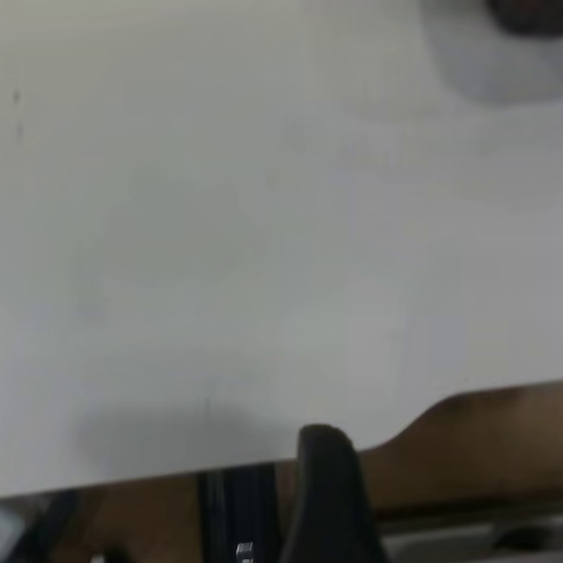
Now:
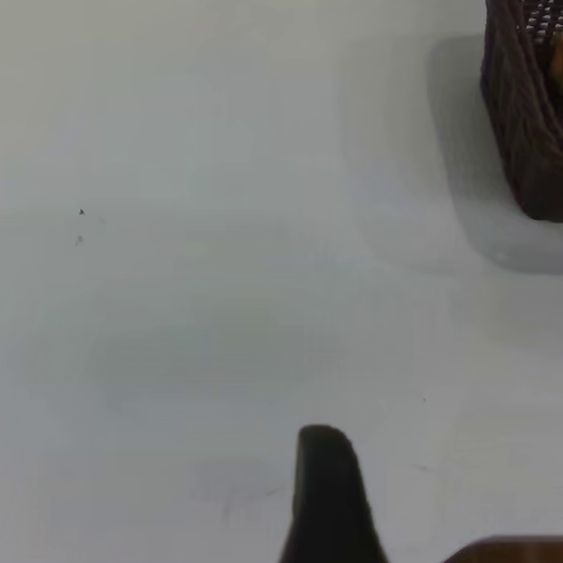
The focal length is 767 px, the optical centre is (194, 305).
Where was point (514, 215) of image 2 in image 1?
[490, 32]
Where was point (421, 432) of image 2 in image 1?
[388, 298]
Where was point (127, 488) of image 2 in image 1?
[105, 390]
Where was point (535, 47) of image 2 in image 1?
out of view
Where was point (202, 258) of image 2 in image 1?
[149, 131]
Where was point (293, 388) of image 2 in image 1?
[258, 269]
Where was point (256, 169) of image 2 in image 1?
[197, 7]
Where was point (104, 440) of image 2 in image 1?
[76, 346]
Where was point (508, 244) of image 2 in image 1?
[482, 70]
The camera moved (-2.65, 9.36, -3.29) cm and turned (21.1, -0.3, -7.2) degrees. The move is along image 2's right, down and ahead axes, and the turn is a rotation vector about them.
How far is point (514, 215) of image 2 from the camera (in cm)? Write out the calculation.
In image 1: (490, 32)
Lens distortion: small
With the camera's turn undone = (490, 32) rotated by (-21.1, 0.3, 7.2) degrees = (493, 361)
Disparity in y = 361 − 215 = 146 px
Pixels from centre = 361 − 305 = 56 px
Depth = (focal length × move down − pixels from centre × move ahead) ÷ disparity = (767 × 9.36 − 56 × (-3.29)) ÷ 146 = (7179.12 − (-184.24)) ÷ 146 = 7363.36 ÷ 146 = 50.4 cm
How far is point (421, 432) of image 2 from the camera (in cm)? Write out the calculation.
In image 1: (388, 298)
Lens distortion: small
With the camera's turn undone = (388, 298) rotated by (-21.1, 0.3, 7.2) degrees = (387, 620)
Disparity in y = 620 − 432 = 188 px
Pixels from centre = 620 − 305 = 315 px
Depth = (focal length × move down − pixels from centre × move ahead) ÷ disparity = (767 × 9.36 − 315 × (-3.29)) ÷ 188 = (7179.12 − (-1036.35)) ÷ 188 = 8215.47 ÷ 188 = 43.7 cm
